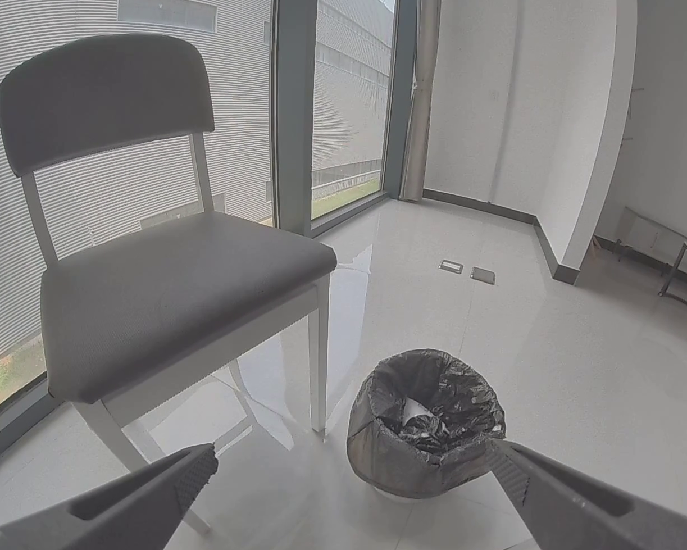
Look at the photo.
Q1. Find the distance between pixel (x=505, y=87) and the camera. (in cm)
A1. 208.8 cm

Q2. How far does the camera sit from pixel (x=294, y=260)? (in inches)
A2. 14.8 in

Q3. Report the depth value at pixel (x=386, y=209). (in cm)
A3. 230.4 cm

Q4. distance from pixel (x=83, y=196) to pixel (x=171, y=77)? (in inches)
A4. 17.3 in

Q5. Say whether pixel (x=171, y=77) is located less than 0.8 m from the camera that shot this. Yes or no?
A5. yes

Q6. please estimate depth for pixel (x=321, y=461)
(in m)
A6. 0.547 m

